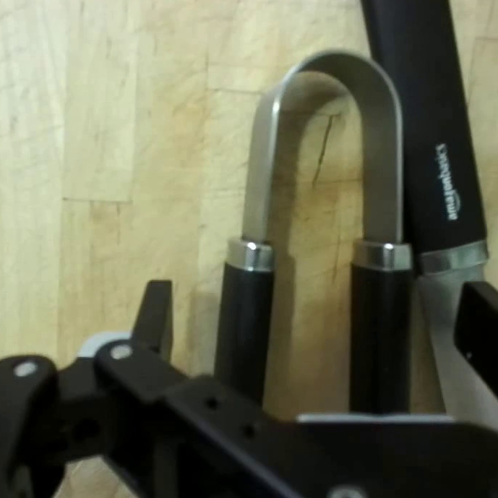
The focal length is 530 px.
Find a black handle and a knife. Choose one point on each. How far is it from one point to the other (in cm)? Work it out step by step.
Black handle: pixel (243, 332), depth ≈ 16.6 cm
Knife: pixel (407, 4), depth ≈ 16.9 cm
Offset in the image plane ≈ 11.6 cm
Depth offset = 16.9 - 16.6 = 0.3 cm
Straight-line distance = √(offset in the image plane² + depth offset²) = √(11.6² + 0.3²) = 11.6 cm
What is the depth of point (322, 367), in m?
0.192
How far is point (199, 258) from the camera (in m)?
0.183
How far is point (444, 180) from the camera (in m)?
0.173
